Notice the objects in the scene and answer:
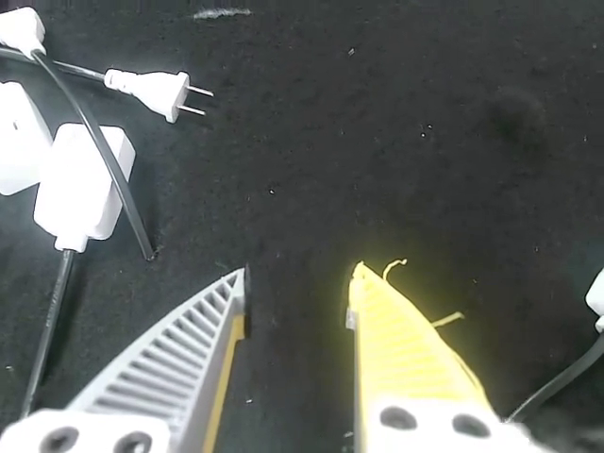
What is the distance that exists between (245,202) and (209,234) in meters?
0.02

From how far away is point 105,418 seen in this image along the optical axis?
0.07m

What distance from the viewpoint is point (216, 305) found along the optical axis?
0.379ft

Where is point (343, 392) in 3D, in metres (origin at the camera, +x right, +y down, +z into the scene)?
(0.021, 0.068, 0.171)

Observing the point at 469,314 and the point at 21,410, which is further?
the point at 469,314

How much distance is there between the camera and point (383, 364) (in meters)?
0.09

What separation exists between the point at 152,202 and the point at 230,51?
0.321 feet

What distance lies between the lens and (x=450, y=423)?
7.3 cm

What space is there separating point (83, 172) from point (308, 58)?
5.18 inches

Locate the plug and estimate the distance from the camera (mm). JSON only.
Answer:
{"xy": [152, 87], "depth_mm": 208}

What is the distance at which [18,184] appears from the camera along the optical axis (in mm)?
189

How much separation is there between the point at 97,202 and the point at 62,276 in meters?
0.03

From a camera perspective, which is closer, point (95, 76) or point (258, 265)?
point (258, 265)

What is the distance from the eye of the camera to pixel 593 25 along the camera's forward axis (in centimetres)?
25.9

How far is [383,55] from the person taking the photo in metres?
0.24

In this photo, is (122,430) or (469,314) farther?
(469,314)

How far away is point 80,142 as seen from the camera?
0.18 m

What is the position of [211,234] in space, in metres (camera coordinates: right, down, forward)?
(-0.036, 0.006, 0.194)
